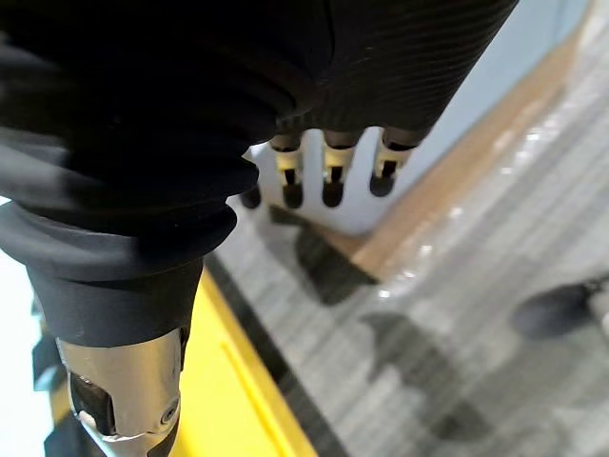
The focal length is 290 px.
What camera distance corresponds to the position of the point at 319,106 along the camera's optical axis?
0.083 m

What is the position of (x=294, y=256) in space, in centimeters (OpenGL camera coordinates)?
(-1.3, -3.8, -72.5)

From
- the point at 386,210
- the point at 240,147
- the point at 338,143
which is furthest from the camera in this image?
the point at 386,210

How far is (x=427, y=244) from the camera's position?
1.906 ft

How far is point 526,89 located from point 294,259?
542mm

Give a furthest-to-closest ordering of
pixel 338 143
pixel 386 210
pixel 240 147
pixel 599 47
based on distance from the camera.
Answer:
pixel 599 47
pixel 386 210
pixel 338 143
pixel 240 147

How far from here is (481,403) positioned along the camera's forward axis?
0.485m

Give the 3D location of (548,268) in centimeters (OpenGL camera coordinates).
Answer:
(41.7, -4.4, -48.5)

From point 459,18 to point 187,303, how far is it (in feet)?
0.298

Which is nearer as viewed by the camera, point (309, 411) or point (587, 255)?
point (587, 255)

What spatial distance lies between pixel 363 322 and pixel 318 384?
166 mm

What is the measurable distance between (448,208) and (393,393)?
0.370m

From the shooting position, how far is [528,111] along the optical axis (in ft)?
1.716

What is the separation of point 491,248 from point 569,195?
0.150m

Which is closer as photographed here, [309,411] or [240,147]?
[240,147]

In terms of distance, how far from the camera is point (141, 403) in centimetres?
7.6

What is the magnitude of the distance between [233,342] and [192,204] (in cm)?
48.4

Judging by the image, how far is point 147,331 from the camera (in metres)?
0.069

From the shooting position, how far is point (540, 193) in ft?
1.693

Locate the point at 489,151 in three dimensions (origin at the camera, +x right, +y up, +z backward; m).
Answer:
(0.348, 0.165, -0.530)

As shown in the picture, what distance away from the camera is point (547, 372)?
45.5 centimetres

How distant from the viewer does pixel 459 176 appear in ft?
1.714
